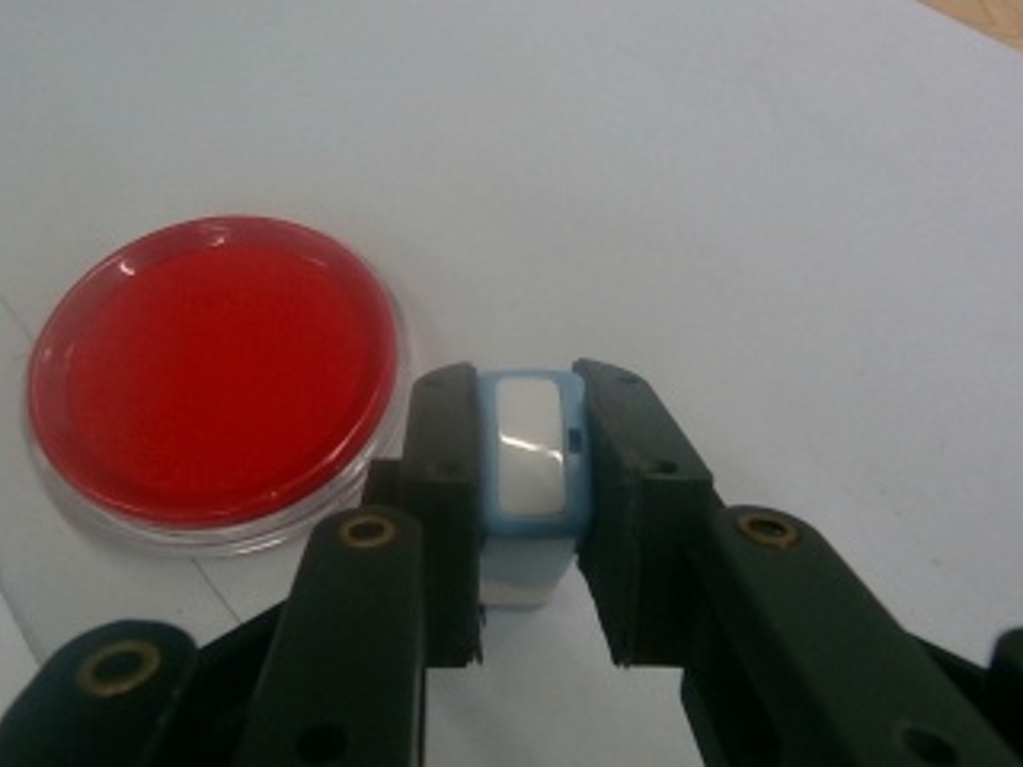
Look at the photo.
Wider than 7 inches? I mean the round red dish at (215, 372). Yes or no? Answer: No.
